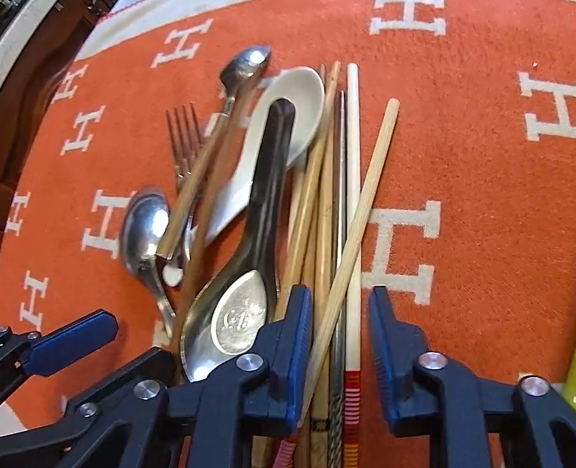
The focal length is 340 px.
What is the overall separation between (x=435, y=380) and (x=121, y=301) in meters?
0.212

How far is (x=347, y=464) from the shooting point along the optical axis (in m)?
0.136

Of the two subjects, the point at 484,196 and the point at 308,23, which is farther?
the point at 308,23

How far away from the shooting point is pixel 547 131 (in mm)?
144

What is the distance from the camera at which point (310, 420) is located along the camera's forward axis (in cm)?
14.8

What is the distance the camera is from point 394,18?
201 millimetres

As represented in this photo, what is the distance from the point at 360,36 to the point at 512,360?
225 millimetres

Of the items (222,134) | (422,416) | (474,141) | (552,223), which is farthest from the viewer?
(222,134)

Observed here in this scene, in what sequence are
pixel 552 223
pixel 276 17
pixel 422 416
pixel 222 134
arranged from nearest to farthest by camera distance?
pixel 422 416
pixel 552 223
pixel 222 134
pixel 276 17

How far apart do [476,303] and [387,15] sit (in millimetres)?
208

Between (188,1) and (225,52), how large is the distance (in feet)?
0.474

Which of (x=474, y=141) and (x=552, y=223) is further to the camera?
(x=474, y=141)

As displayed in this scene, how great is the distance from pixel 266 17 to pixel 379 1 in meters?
0.097

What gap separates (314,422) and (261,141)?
0.472 ft

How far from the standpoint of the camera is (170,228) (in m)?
0.192

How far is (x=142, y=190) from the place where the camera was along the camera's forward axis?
0.225 metres

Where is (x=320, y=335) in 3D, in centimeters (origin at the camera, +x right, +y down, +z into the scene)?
(1.4, 4.7, 15.1)

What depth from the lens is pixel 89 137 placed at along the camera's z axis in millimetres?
291

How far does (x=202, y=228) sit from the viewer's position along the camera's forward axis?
0.189m

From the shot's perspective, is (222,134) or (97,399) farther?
(222,134)

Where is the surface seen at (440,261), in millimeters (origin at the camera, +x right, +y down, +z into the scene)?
(73, 14, 151)

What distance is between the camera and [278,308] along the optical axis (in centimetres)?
15.9

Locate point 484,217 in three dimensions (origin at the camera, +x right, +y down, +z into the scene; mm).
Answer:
(97, -7, 148)
